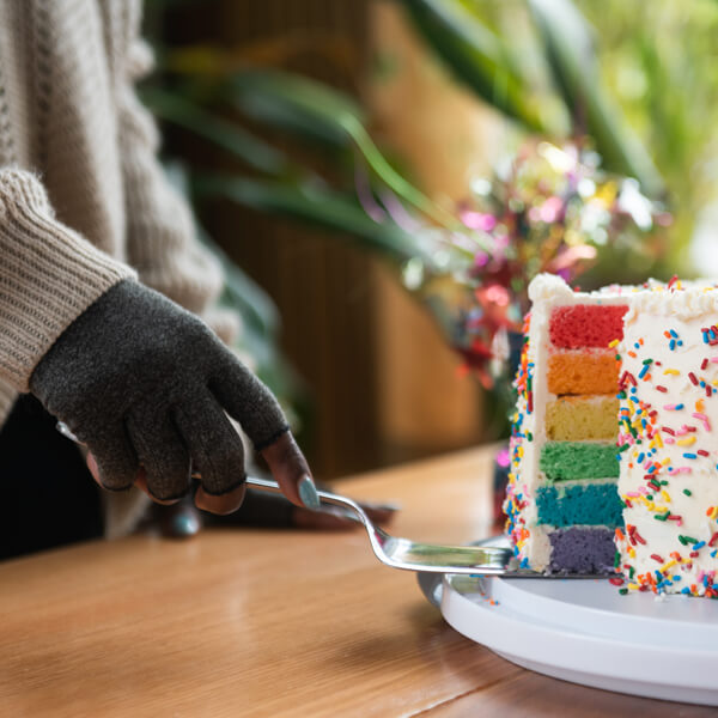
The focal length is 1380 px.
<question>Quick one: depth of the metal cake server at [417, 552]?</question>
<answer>It's about 25.0in away.</answer>
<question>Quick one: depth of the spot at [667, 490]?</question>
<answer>It's about 23.9in away.</answer>
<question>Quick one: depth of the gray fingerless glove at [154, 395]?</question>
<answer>It's about 23.2in away.</answer>
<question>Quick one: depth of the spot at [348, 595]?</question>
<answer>It's about 26.7in away.</answer>
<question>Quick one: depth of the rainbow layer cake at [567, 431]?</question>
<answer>It's about 25.6in away.</answer>
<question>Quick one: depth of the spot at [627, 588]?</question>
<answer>It's about 23.6in away.</answer>
